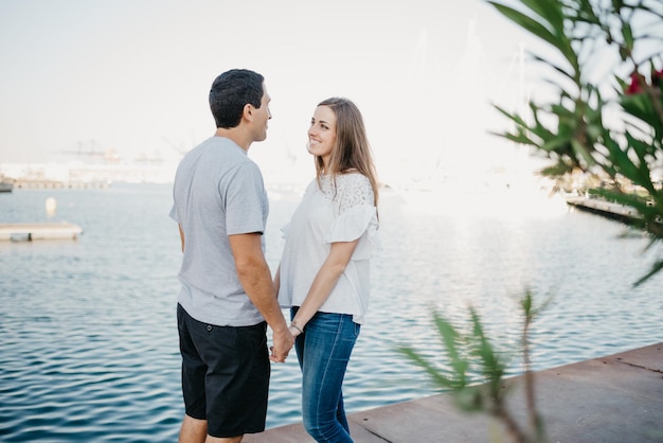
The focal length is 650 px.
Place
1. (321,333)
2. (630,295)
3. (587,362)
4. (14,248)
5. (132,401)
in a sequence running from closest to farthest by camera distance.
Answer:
(321,333)
(587,362)
(132,401)
(630,295)
(14,248)

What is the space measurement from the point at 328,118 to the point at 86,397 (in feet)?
14.6

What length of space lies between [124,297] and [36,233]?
9.32 m

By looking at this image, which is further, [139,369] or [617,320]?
[617,320]

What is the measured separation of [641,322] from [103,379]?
692 cm

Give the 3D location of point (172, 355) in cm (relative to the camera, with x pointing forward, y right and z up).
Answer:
(712, -175, -147)

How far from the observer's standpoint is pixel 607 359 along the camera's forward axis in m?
4.32

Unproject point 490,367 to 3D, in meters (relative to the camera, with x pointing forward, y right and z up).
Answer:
(0.66, 0.16, -0.15)

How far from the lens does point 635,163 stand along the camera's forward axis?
0.64 m

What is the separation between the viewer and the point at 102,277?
43.8ft

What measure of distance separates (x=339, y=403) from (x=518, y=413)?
47.2 inches

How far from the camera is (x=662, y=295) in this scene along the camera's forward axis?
1116cm

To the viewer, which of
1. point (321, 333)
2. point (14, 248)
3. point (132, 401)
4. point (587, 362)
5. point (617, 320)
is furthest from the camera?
point (14, 248)

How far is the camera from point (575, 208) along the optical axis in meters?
45.2

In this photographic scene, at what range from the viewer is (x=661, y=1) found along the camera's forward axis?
695 mm

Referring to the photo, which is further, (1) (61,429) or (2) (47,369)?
(2) (47,369)

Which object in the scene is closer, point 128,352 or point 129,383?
point 129,383

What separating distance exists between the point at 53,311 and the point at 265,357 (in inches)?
330

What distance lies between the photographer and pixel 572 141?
1.97 feet

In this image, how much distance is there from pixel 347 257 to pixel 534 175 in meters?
1.49

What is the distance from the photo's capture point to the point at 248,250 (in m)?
2.07

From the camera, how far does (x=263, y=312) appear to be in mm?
2127

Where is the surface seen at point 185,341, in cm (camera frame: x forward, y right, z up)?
(234, -52, -43)
